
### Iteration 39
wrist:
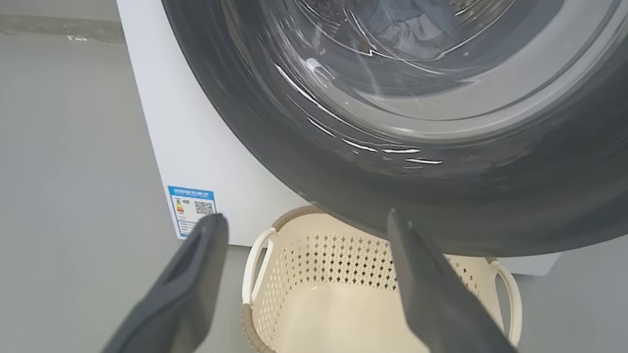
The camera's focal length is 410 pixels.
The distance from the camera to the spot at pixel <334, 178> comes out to 383 mm.

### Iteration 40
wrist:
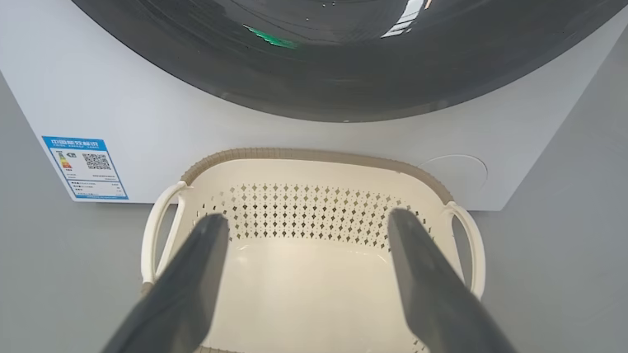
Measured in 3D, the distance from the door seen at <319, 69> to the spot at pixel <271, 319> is 279 mm.
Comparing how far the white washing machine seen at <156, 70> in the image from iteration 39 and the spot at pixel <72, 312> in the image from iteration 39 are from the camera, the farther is the spot at pixel <72, 312> in the image from iteration 39.

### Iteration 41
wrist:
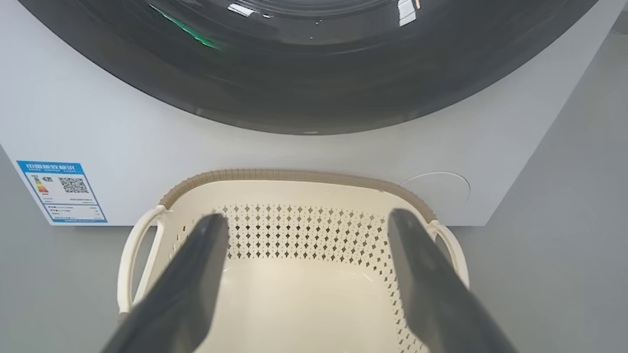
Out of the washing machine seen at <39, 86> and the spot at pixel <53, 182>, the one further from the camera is the spot at pixel <53, 182>.

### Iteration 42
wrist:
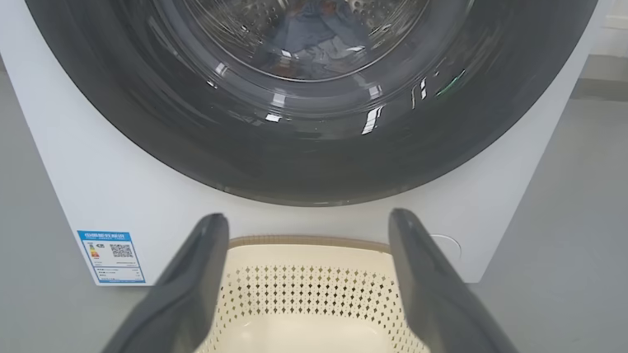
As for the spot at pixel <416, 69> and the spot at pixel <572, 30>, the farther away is the spot at pixel <416, 69>.
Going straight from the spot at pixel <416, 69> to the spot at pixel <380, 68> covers 39 mm.
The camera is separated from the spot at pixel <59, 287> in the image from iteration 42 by 588 mm.

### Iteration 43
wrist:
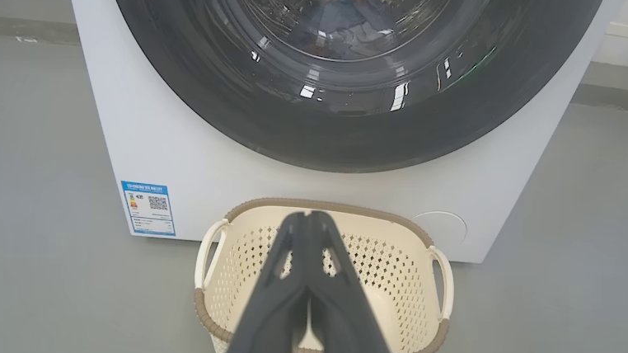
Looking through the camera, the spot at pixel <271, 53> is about 453 mm away.
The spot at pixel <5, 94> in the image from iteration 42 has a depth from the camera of 941 mm.
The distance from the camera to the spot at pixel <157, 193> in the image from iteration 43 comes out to 570 mm.
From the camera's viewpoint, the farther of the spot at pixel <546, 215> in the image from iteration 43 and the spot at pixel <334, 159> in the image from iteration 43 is the spot at pixel <546, 215> in the image from iteration 43.
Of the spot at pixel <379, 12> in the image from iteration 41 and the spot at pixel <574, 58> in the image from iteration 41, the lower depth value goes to the spot at pixel <379, 12> in the image from iteration 41.
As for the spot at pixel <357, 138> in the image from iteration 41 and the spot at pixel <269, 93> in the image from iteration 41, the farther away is the spot at pixel <357, 138> in the image from iteration 41.
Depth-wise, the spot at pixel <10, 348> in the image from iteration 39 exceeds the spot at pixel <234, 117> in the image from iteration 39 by 99 mm.
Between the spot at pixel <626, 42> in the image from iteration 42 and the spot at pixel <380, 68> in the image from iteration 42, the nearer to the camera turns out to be the spot at pixel <380, 68> in the image from iteration 42.
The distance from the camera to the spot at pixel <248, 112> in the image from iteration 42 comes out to 405 mm.
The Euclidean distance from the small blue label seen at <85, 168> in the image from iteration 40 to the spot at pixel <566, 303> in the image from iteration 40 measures 585 mm.
